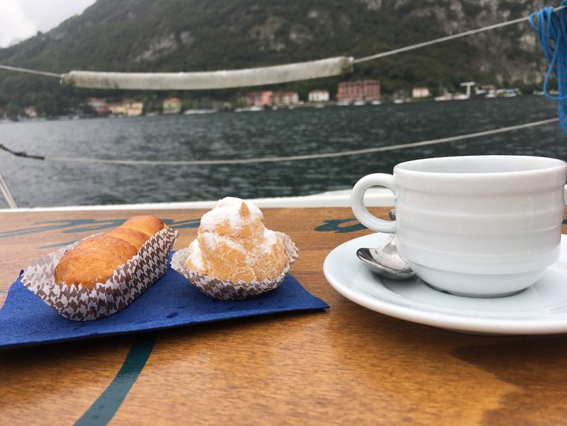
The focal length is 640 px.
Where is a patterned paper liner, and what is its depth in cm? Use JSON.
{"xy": [101, 291], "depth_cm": 32.1}
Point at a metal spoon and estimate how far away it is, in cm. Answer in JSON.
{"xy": [386, 259], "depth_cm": 35.1}
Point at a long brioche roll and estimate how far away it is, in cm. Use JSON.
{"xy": [106, 252], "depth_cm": 34.5}
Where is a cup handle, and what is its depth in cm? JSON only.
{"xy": [360, 202], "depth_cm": 36.7}
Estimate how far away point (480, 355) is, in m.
0.28
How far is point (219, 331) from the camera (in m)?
0.32
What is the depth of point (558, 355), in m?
0.28
